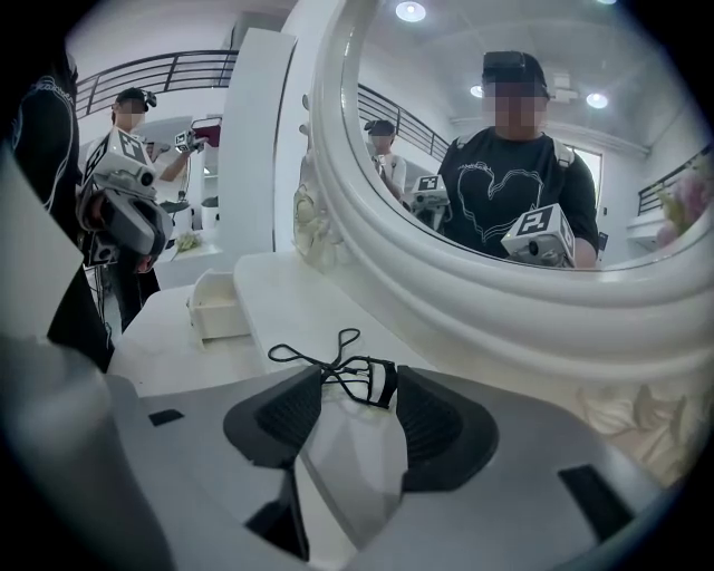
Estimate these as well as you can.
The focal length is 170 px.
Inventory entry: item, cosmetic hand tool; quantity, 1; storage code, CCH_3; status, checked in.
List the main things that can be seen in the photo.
There is a gripper, a small black looped tool, a white table, an open drawer, an ornate mirror, people with headgear, cubes with black and white markers, and dark railings.
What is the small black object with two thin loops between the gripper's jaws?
It looks like an eyelash curler.
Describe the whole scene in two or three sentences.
A gripper is holding a small black tool above a white dressing table with an ornate mirror. The mirror reflects a person in a dark shirt and headgear, with another person behind them. The room is bright and mostly white, with dark railings higher up.
Out of pixel column 343, row 381 and the white box at column 219, row 308, which one is the farther away? Reply in plain English.
Between pixel column 343, row 381 and the white box at column 219, row 308, the greater distance from the camera belongs to the white box at column 219, row 308.
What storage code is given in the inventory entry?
CCH_3
As seen in the photo, which lies farther from the camera: pixel column 512, row 282 or pixel column 471, row 253? Reply in plain English.
In terms of distance to the camera, between pixel column 512, row 282 and pixel column 471, row 253 the larger belongs to pixel column 471, row 253.
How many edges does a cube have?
12 edges
